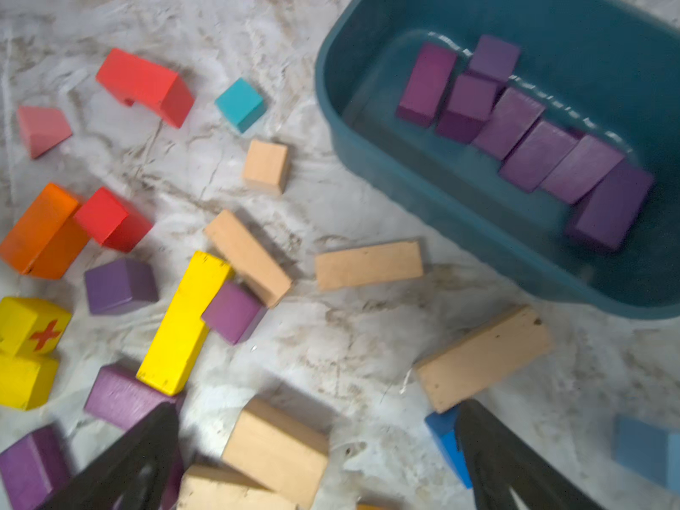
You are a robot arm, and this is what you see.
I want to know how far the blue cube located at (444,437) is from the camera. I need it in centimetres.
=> 17.3 cm
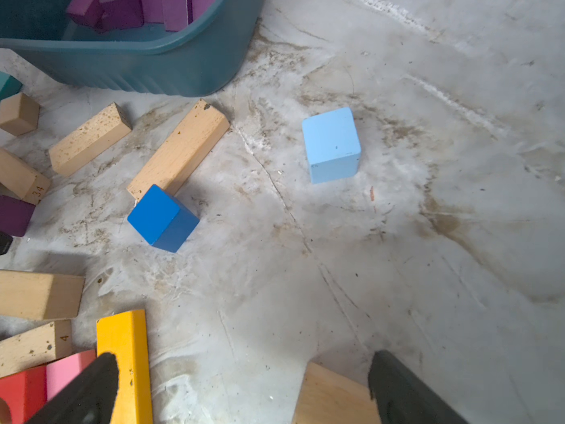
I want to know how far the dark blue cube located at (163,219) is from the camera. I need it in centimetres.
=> 16.6 cm
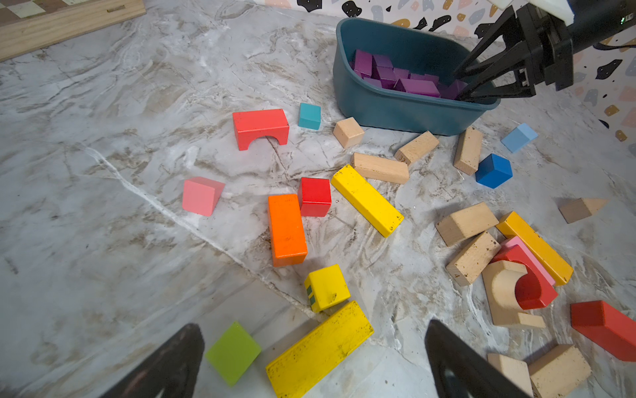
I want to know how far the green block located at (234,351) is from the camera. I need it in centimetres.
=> 16.6 cm
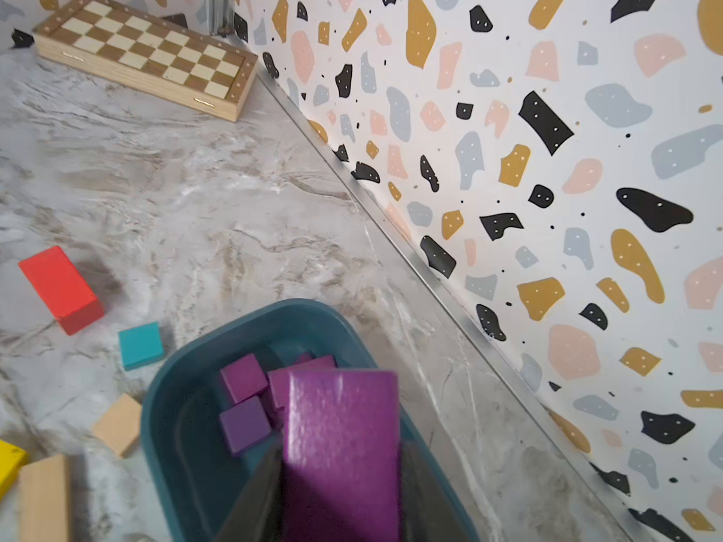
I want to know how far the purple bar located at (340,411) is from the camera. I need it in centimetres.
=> 9.3 cm
